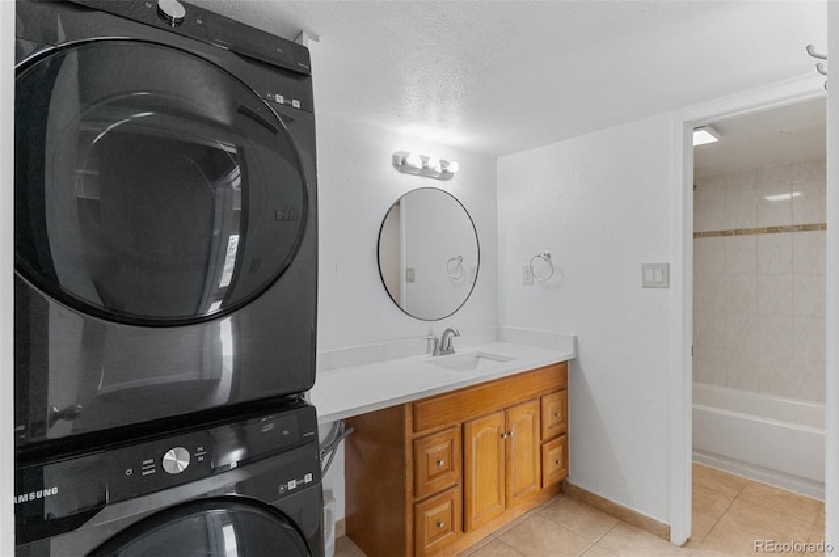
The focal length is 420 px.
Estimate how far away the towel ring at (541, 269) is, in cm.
267.2
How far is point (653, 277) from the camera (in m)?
2.164
